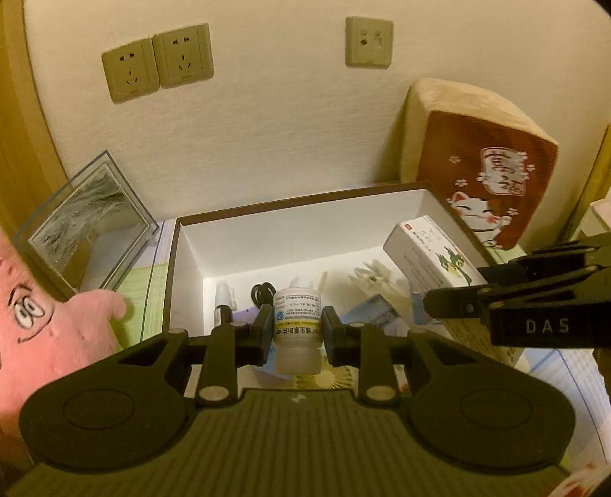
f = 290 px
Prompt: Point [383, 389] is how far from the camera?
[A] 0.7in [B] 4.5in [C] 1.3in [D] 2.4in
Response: [D]

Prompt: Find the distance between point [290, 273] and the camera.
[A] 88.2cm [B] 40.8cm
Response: [B]

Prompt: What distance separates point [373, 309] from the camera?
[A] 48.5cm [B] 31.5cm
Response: [B]

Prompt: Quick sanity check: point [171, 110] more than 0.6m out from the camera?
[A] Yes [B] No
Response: [B]

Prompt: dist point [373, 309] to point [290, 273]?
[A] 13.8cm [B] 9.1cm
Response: [A]

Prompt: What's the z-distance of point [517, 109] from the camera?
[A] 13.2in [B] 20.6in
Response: [A]

